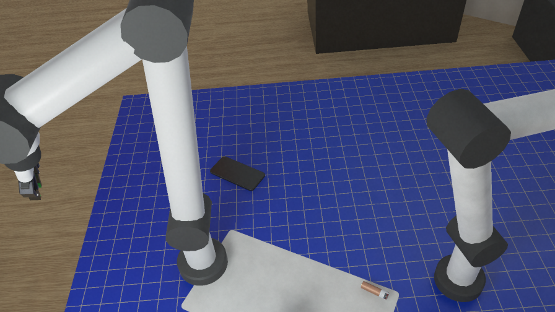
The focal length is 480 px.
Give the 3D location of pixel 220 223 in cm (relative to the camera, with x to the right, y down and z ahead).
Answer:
(-15.7, 18.4, 130.9)

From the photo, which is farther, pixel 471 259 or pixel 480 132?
pixel 471 259

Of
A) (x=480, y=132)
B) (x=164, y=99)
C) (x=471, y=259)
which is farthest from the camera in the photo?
(x=471, y=259)

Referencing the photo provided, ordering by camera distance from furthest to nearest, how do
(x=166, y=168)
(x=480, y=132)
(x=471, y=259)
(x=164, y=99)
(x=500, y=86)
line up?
1. (x=500, y=86)
2. (x=471, y=259)
3. (x=166, y=168)
4. (x=164, y=99)
5. (x=480, y=132)

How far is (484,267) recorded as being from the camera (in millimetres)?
1166

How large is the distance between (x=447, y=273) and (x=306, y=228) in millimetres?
366

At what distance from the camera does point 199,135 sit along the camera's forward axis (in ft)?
5.117

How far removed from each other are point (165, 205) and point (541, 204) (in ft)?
3.399

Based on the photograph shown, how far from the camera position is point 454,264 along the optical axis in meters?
1.070

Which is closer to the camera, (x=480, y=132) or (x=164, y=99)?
(x=480, y=132)

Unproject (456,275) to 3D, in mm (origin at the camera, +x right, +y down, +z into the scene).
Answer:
(405, 272, 1083)

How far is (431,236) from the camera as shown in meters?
1.237

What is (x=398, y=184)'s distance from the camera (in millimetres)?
1366

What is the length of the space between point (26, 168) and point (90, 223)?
53.8 cm

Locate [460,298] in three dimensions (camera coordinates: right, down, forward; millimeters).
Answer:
(420, 327, 1095)

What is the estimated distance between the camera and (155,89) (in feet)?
2.553

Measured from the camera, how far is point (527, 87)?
64.08 inches

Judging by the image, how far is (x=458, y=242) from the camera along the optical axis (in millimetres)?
1007

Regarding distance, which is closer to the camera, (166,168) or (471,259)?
(166,168)

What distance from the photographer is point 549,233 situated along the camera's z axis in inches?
48.11

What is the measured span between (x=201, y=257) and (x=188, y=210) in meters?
0.186

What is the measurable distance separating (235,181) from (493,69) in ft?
3.356

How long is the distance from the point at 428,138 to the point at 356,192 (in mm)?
320
